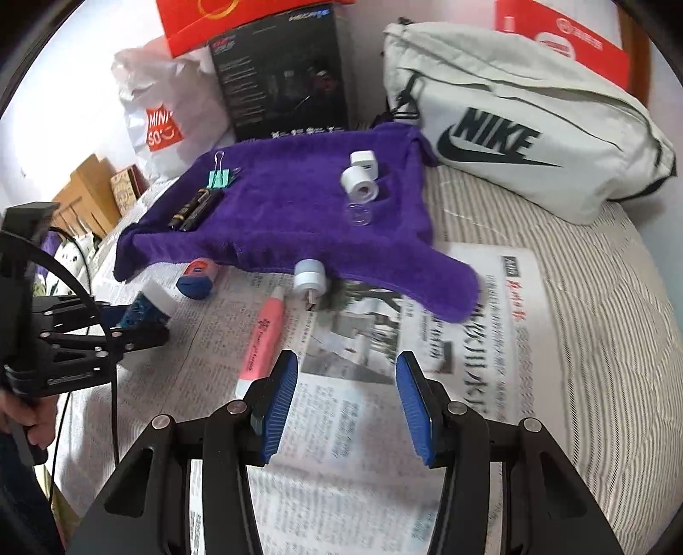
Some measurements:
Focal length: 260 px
Input: From the camera, how far is the point at (x=492, y=179) (cm)?
Output: That's 25.4 centimeters.
Input: Let me check the distance from the point at (x=342, y=482) to the point at (x=492, y=179). Use cm.
Output: About 32.2 centimeters apart.
Input: How far away does the point at (x=152, y=372) sit from the point where this was shot (cm)?
Output: Estimated at 16.9 centimeters.
Input: In terms of depth, which comes first from the camera: the point at (x=342, y=482) or the point at (x=312, y=432)?
Output: The point at (x=342, y=482) is closer.
